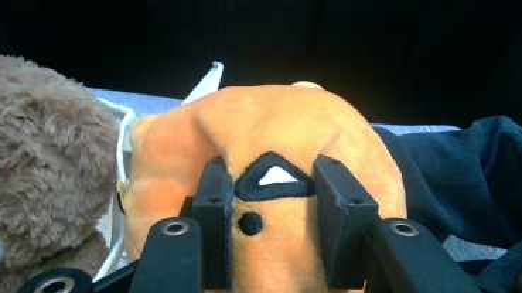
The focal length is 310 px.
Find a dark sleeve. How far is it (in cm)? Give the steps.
Pixel: (471, 169)
Endpoints: (459, 130), (459, 237)
Apparent size = 237 - 130 = 107 px
True size ≈ 13.2 cm
Distance = focal length * true size / apparent size = 310 * 13.2 / 107 = 38.2 cm
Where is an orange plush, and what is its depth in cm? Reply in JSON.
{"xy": [266, 126], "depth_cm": 11.2}
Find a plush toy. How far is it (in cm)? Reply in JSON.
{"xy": [30, 130], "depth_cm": 15.5}
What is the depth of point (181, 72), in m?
1.31
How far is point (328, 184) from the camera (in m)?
0.09
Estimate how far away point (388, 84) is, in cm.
122.6
